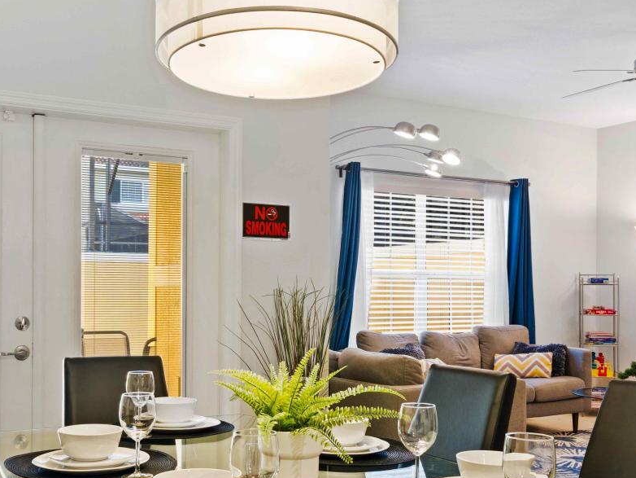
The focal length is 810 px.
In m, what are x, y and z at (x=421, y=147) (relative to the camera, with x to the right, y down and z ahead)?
(0.91, -0.79, 7.24)

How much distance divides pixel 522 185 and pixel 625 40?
234 cm

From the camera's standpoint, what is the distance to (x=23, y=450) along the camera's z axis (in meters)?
2.17

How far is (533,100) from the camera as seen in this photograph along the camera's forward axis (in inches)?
282

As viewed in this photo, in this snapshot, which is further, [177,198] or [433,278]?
[433,278]

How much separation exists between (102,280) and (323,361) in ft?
4.33

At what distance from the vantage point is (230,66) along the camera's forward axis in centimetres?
207

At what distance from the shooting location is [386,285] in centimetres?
714

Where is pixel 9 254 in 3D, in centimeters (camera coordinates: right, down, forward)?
(-135, 7, 348)

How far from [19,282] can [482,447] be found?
2214mm

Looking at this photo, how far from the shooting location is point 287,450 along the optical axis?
5.74 ft

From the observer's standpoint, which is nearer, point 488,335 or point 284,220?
point 284,220

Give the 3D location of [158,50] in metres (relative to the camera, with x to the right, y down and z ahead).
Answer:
(-0.39, -0.46, 2.00)

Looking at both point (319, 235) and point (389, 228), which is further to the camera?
point (389, 228)

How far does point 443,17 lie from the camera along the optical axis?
502cm

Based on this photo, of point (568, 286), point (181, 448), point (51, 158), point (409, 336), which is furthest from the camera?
point (568, 286)

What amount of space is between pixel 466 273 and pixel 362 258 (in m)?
1.22

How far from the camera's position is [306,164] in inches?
172

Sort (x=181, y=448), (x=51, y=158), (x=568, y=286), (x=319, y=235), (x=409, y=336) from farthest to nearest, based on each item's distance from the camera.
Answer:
(x=568, y=286), (x=409, y=336), (x=319, y=235), (x=51, y=158), (x=181, y=448)

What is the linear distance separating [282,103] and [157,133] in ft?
2.33

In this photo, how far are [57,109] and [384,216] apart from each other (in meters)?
3.98

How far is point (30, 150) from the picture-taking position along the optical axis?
11.7 feet

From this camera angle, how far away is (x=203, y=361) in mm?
3948
